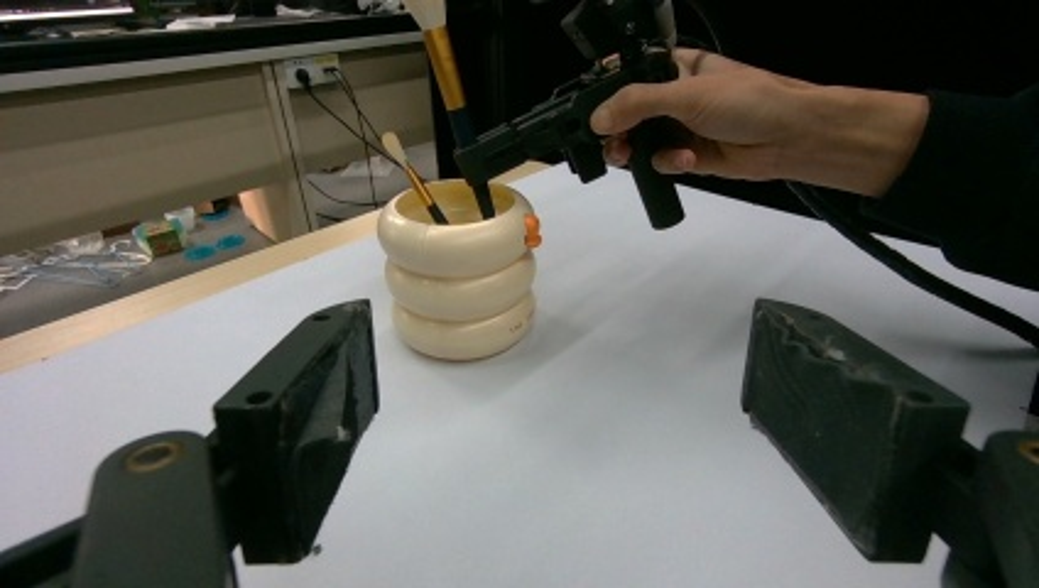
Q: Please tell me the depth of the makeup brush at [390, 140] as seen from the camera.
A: 35.5 cm.
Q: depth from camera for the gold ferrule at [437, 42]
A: It's about 31.0 cm away.
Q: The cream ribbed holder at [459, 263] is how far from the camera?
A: Around 31.6 cm.
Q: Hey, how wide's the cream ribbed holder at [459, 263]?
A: Around 9.8 cm across.
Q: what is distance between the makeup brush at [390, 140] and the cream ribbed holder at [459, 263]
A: Roughly 10.6 cm in a straight line.
